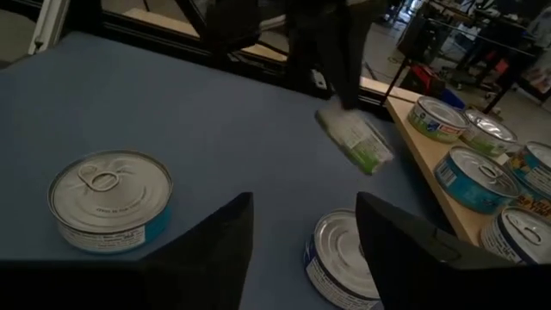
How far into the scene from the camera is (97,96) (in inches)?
13.37

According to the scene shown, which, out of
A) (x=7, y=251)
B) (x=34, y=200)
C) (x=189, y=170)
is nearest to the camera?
(x=7, y=251)

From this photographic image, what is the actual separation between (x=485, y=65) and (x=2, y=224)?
529.7 cm

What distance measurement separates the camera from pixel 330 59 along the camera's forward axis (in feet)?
0.71

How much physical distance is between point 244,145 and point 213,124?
0.173 feet

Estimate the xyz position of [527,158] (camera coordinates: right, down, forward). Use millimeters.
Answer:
(301, 2, 333)

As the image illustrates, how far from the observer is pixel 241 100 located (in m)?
0.43

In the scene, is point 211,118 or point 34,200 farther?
point 211,118

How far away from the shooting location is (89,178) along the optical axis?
0.22 metres

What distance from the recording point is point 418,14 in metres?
4.32

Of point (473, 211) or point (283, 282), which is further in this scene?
point (473, 211)

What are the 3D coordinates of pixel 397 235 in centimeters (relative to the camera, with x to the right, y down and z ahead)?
(3.2, 2.1, 7.5)

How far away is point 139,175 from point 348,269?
0.619 feet

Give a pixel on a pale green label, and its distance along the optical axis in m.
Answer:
(356, 141), 0.235 m

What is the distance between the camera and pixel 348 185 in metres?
0.35

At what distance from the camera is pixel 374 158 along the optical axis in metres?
0.23

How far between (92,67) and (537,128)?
4.76m

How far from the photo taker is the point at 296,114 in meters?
0.45
